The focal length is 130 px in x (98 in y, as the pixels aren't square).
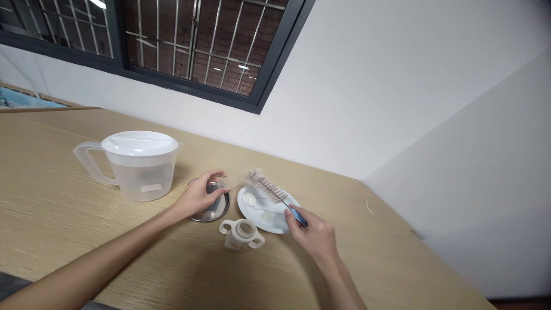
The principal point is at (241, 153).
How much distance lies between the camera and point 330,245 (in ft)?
0.831

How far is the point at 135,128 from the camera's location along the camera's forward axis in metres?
0.878

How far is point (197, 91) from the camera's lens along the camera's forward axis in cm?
76.0

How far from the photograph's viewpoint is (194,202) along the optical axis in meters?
0.267

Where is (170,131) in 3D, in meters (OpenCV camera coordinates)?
(-0.452, -0.190, 0.849)

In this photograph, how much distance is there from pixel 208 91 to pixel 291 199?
2.697 feet

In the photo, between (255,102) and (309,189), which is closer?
(309,189)

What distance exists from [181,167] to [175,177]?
0.081 metres

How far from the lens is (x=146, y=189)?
1.285 ft

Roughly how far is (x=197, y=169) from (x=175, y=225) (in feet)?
0.894

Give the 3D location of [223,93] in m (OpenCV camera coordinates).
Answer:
(-0.098, -0.456, 0.757)

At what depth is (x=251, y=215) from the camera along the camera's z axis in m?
0.384

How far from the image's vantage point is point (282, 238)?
1.154ft

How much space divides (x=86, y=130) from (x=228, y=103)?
3.186ft

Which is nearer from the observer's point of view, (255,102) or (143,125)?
(255,102)

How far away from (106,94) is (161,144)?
1451 millimetres

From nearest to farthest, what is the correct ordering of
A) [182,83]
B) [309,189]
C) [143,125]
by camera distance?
[309,189]
[182,83]
[143,125]

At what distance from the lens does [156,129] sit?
879mm

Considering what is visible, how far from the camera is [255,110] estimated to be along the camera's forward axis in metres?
0.751

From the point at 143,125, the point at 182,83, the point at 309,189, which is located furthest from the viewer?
the point at 143,125

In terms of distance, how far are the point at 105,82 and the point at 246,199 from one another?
167.2 centimetres

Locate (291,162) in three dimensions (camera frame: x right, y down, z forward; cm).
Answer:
(28.6, 6.0, 75.3)

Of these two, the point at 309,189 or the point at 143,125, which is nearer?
the point at 309,189
